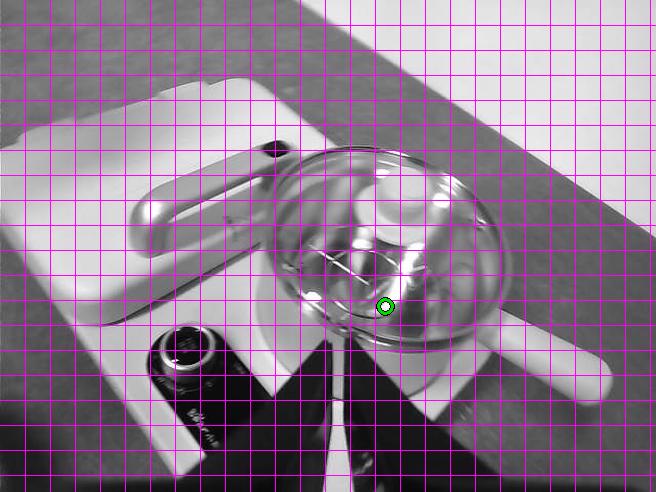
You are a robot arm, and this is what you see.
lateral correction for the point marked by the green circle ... Right.
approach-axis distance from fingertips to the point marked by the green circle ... 19.2cm.
